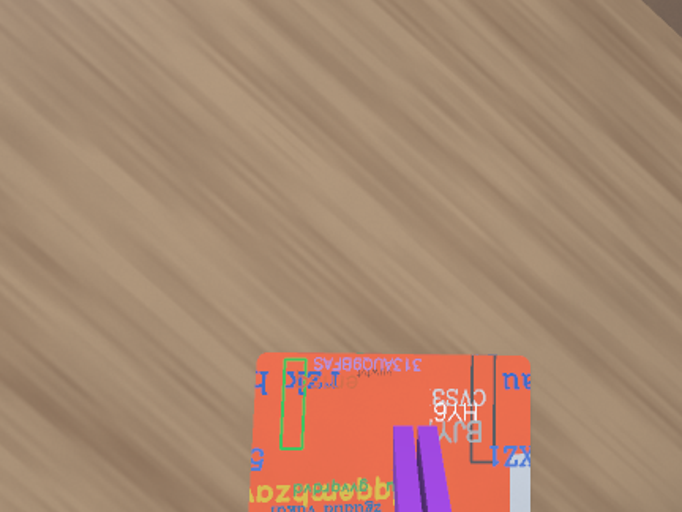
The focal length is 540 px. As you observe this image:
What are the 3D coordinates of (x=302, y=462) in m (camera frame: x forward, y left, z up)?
(0.167, 0.011, -0.061)

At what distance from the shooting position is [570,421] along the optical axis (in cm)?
17.5

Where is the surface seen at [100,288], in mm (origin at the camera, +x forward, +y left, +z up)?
(164, 70, -9)

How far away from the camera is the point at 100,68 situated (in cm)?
16.6

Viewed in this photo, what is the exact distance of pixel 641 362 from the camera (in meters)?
0.178

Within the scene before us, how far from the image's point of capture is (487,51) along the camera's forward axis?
17.7 cm

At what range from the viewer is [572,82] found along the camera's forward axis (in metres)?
0.179

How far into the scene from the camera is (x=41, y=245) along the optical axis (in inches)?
6.42

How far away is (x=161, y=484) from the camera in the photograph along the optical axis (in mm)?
164

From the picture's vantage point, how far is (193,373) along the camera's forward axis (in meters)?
0.166
